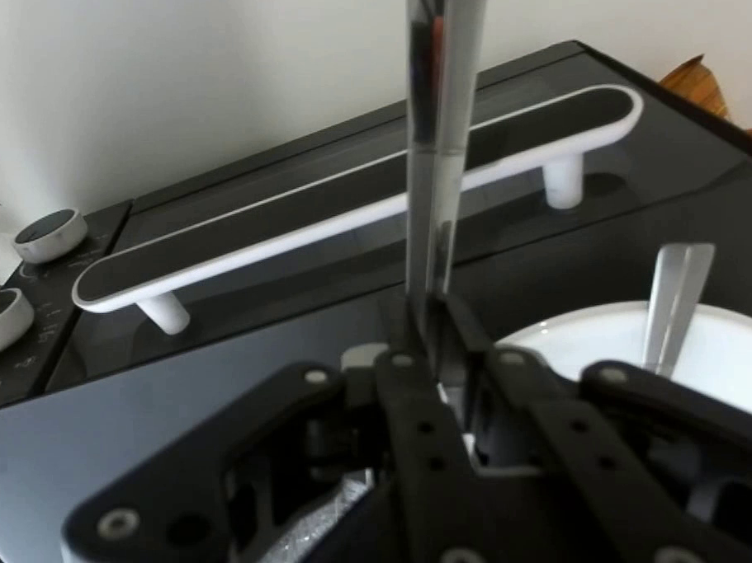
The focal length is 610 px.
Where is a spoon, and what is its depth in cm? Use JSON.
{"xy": [673, 312], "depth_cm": 19.3}
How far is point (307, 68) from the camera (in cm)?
38.1
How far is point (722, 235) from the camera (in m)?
0.206
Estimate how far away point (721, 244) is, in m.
0.207
